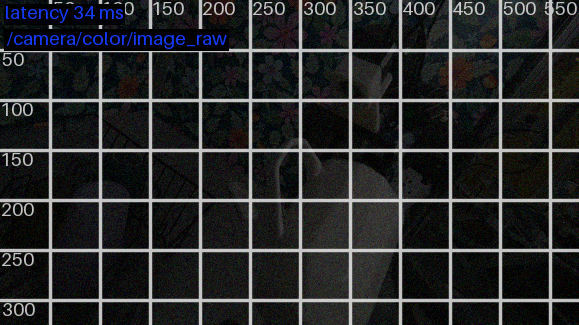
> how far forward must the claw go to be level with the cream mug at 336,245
37 mm
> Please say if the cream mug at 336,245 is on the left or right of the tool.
right
